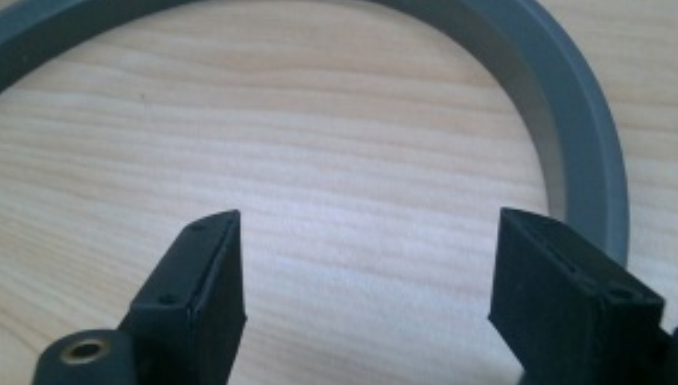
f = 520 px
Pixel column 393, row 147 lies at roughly 16 centimetres from the camera.
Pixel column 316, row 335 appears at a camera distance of 13 centimetres.
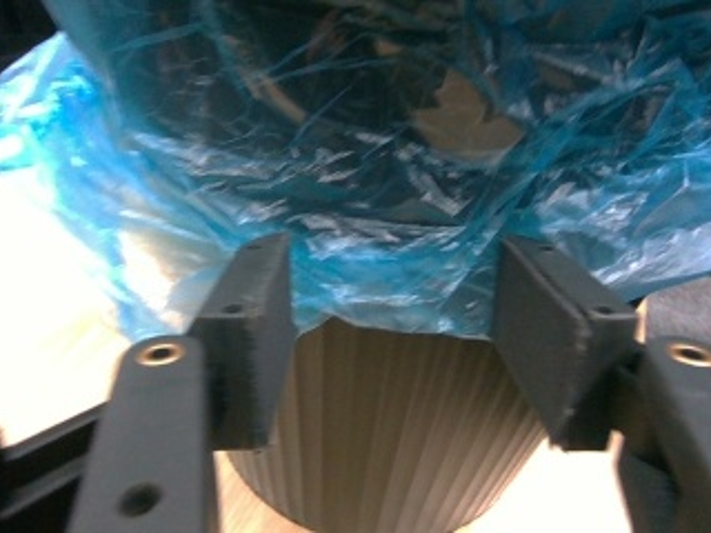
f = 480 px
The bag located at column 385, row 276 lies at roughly 12 centimetres from the camera.
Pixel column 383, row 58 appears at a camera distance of 10 centimetres.
